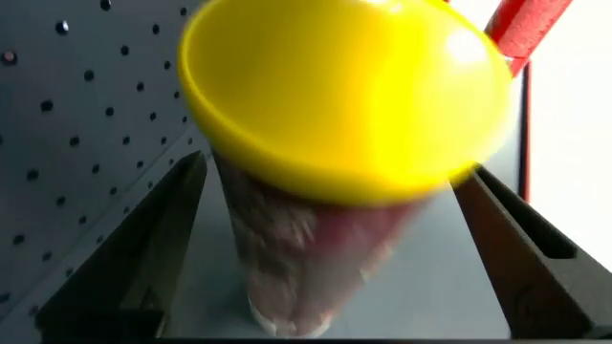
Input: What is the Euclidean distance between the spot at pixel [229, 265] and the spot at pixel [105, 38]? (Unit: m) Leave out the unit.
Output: 0.170
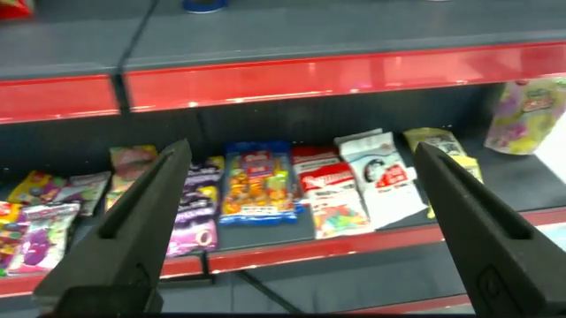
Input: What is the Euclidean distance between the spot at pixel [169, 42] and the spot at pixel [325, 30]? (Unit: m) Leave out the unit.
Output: 0.180
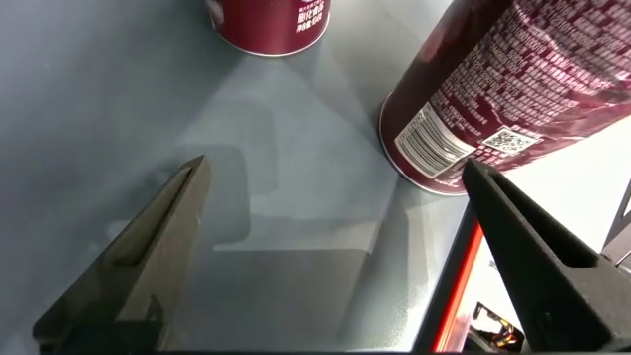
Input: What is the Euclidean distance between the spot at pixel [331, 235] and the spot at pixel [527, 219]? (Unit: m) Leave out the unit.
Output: 0.076
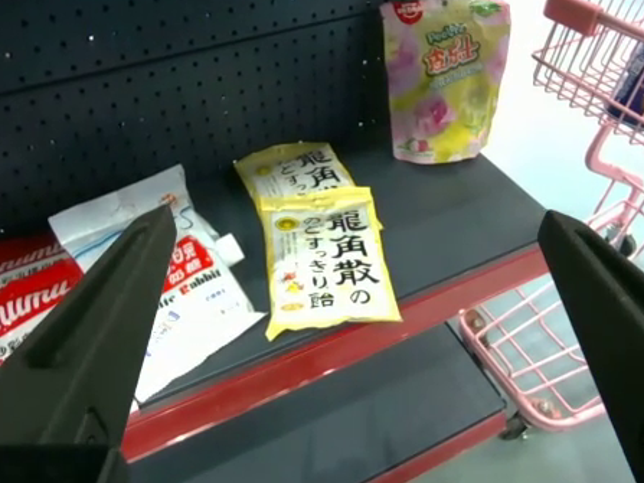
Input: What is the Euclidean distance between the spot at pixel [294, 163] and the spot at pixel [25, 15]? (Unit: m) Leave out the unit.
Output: 0.316
